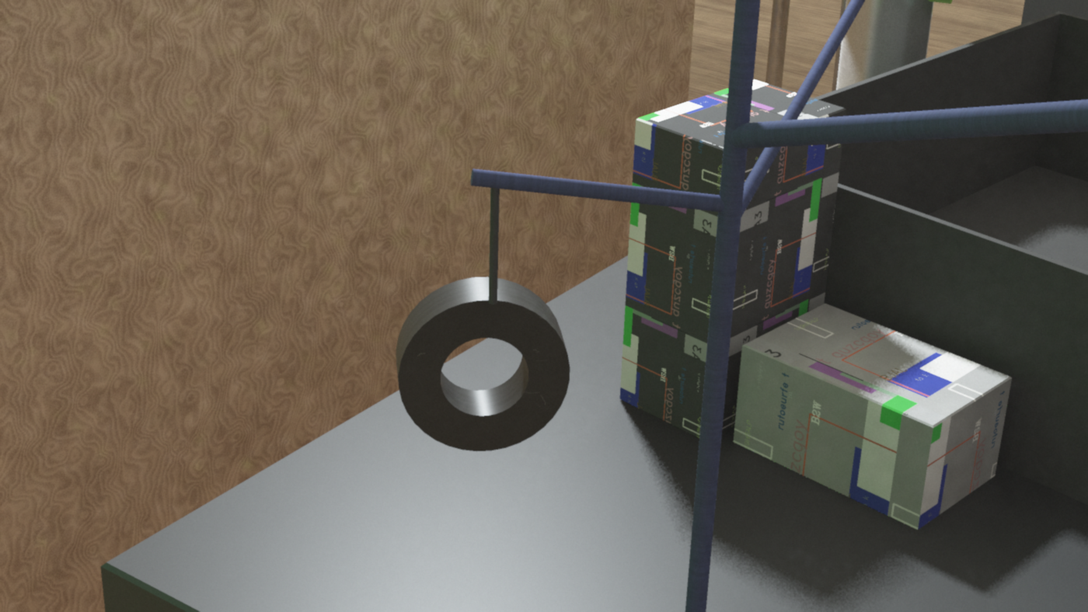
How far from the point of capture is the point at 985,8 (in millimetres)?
3868

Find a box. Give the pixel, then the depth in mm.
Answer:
[687,244], 863 mm

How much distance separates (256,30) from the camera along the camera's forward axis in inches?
43.79

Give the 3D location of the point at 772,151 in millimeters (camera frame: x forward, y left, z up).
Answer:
(623, -84, 57)

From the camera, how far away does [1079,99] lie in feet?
4.03

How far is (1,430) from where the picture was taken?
1028 millimetres

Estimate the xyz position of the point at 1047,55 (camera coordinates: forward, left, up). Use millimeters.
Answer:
(1226, -364, 181)

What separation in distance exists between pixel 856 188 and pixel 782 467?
0.936 ft

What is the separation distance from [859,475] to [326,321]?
0.53 meters

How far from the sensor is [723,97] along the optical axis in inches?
35.26

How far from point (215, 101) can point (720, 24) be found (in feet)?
8.88

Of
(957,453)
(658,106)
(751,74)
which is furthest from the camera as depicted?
(658,106)

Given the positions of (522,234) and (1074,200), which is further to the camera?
(522,234)

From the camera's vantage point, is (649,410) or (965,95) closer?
(649,410)

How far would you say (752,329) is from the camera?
2.931 feet

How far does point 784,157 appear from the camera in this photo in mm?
860

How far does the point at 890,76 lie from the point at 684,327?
296mm

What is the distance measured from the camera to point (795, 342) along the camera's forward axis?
87.5 centimetres
